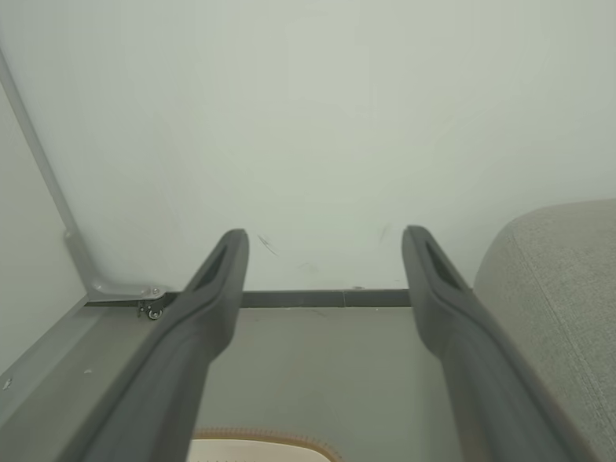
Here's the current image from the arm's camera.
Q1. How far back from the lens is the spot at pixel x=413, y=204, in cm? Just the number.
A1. 77.5

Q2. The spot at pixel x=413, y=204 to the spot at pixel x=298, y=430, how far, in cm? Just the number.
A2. 47.3

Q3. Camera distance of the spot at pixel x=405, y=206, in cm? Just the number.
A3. 77.9

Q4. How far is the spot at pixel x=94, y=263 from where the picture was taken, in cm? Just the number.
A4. 101.3

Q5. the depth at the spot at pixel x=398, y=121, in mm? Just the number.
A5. 710

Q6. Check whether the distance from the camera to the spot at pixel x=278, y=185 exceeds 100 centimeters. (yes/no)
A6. No

